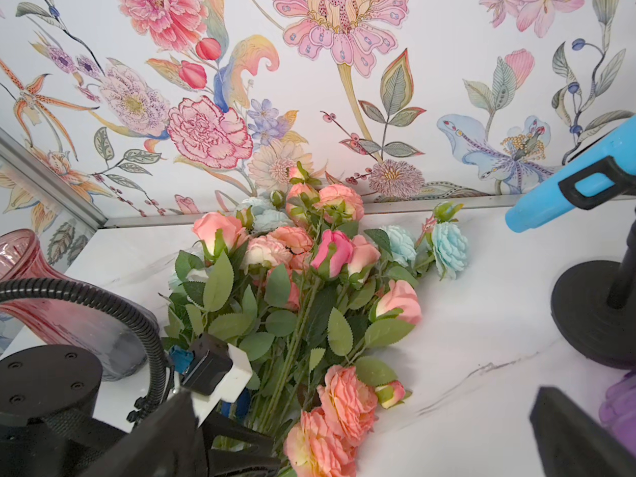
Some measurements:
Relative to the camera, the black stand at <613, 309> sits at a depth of 356 mm.
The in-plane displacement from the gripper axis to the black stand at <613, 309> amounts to 259 mm to the right and 147 mm down.
